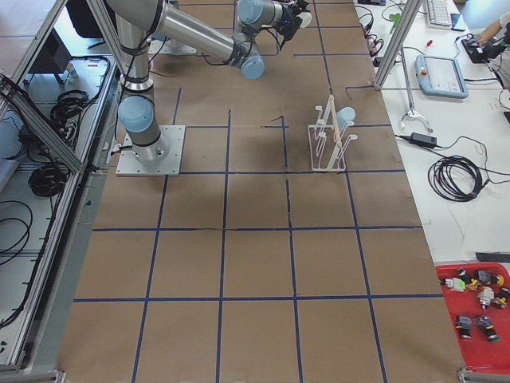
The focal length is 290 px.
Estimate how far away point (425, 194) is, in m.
1.21
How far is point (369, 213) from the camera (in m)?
1.09
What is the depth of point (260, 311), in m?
0.93
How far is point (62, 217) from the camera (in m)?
1.81
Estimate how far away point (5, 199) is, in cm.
186.5
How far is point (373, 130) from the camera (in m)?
1.28
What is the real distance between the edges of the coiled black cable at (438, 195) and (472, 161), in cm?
23.4
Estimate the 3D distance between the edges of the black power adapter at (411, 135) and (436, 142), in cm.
11.5
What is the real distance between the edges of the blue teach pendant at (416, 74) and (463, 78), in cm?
23.4
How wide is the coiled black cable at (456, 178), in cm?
20.2
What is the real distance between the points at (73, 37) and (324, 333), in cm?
340.8
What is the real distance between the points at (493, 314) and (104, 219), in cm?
138.2
